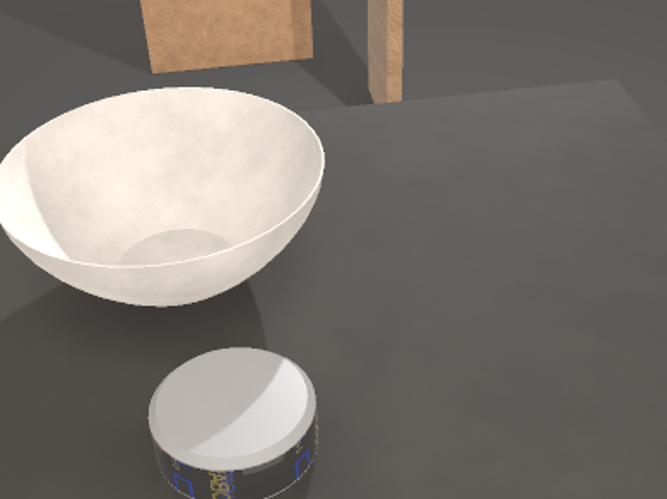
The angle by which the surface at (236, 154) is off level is 51 degrees.
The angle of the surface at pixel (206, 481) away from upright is 0 degrees.
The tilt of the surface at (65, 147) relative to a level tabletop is 65 degrees.
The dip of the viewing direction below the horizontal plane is 37 degrees.
